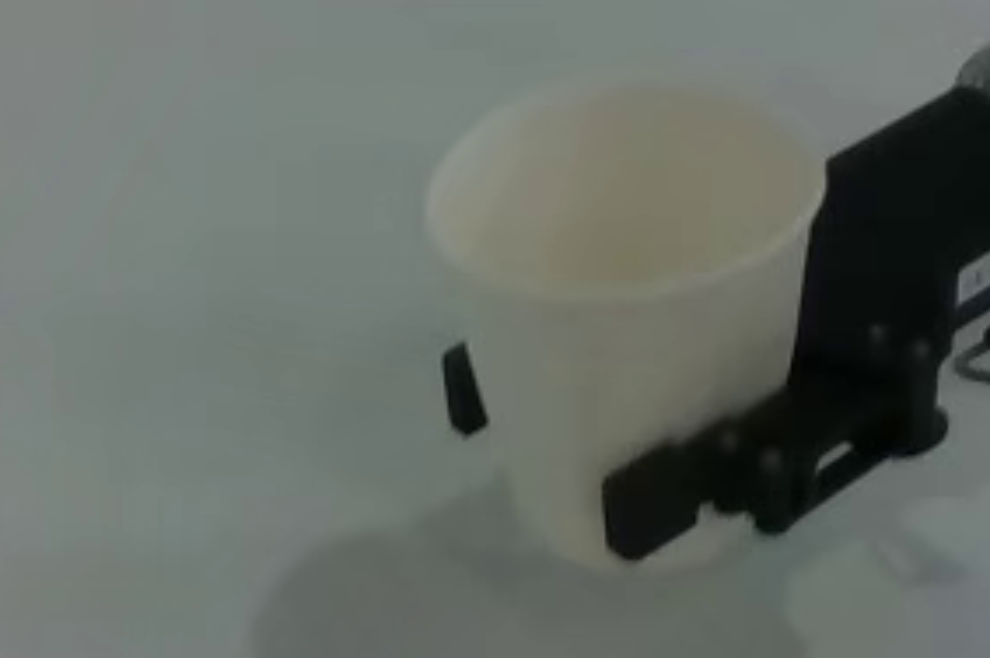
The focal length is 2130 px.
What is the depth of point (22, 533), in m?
0.513
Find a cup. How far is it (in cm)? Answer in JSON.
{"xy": [624, 316], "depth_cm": 39.7}
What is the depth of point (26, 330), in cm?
58.2
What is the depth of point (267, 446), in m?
0.545
